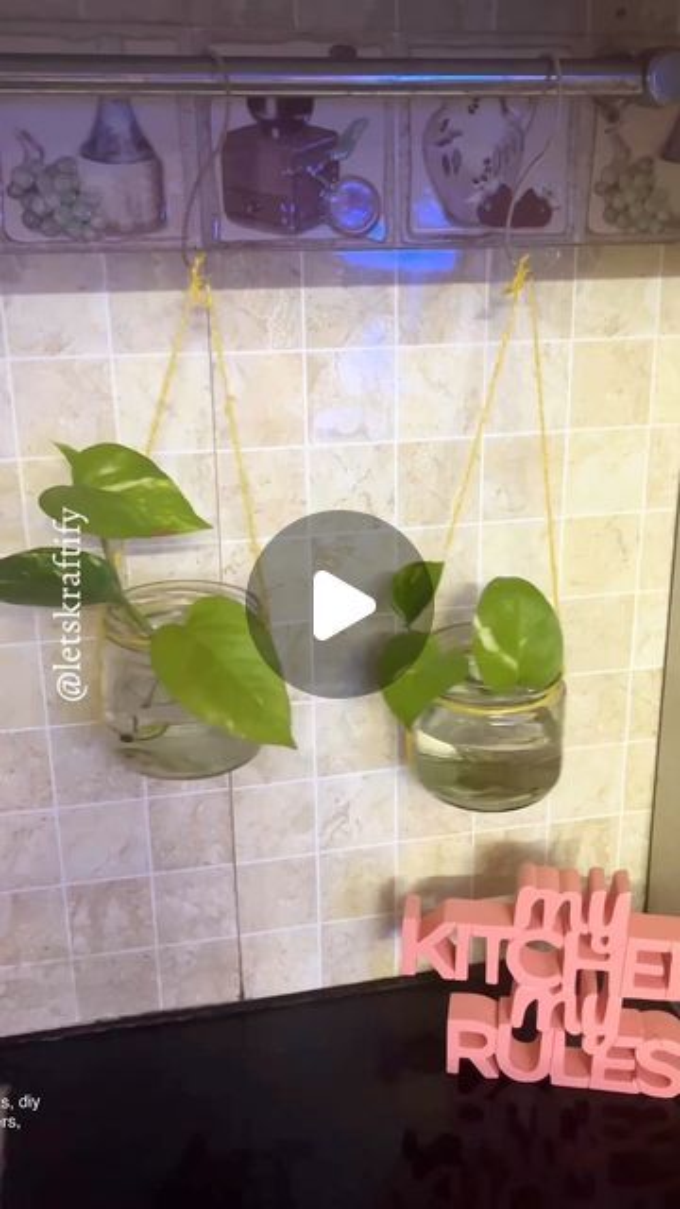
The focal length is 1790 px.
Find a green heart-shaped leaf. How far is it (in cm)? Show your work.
Pixel: (121, 495)
Edges: (50, 488), (206, 522)
Span in pixels = √((206 − 50)² + (522 − 488)²) = 160 px
True span ≈ 8.1 cm
Depth = focal length × true span / span in pixels = 1790 × 8.1 / 160 = 90.6 cm
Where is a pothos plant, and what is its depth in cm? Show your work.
Pixel: (490, 652)
Edges: (382, 656), (560, 630)
Span in pixels = √((560 − 382)² + (656 − 630)²) = 180 px
True span ≈ 9.5 cm
Depth = focal length × true span / span in pixels = 1790 × 9.5 / 180 = 94.5 cm
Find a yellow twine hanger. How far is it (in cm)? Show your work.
Pixel: (471, 459)
Edges: (482, 716), (527, 255)
Span in pixels = √((527 − 482)² + (716 − 255)²) = 463 px
True span ≈ 24.6 cm
Depth = focal length × true span / span in pixels = 1790 × 24.6 / 463 = 95.1 cm
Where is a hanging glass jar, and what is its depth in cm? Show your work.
Pixel: (150, 701)
Edges: (138, 586), (180, 779)
Span in pixels = √((180 − 138)² + (779 − 586)²) = 198 px
True span ≈ 10.4 cm
Depth = focal length × true span / span in pixels = 1790 × 10.4 / 198 = 94.0 cm
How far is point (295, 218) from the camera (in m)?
0.92
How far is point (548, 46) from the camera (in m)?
0.92
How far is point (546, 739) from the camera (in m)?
0.98
